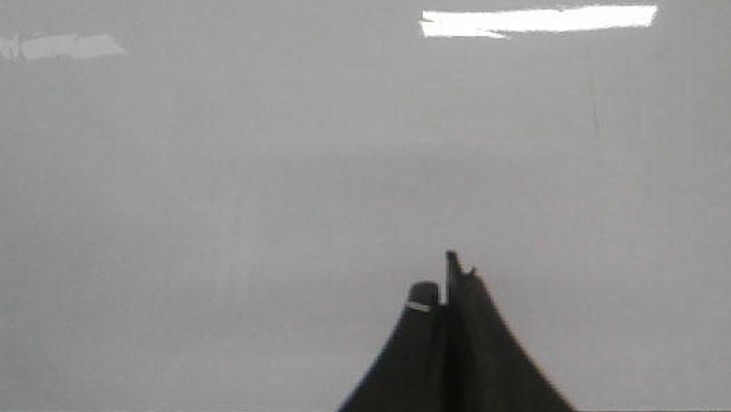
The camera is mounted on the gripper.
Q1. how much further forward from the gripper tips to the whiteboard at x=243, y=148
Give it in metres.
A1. 0.232

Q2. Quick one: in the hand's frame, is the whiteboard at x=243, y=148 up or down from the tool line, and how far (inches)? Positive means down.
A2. +2.1

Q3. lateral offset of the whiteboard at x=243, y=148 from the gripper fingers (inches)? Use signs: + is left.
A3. +4.2

